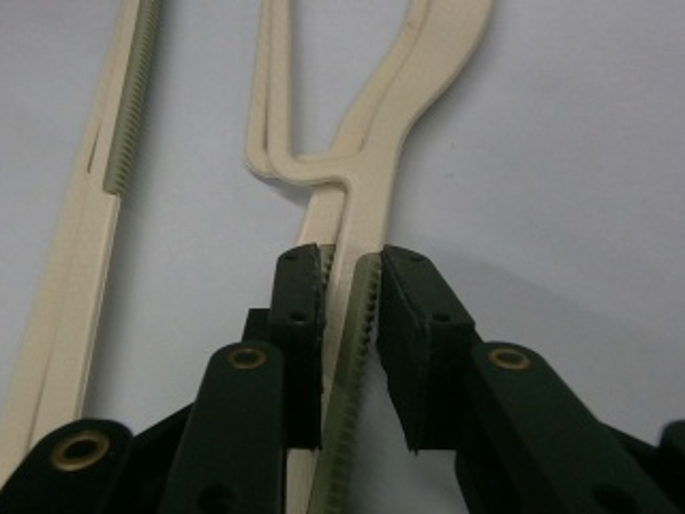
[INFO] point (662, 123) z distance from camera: 12.1cm
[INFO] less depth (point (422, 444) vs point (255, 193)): point (422, 444)
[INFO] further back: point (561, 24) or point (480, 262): point (561, 24)
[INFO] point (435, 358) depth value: 7.1cm
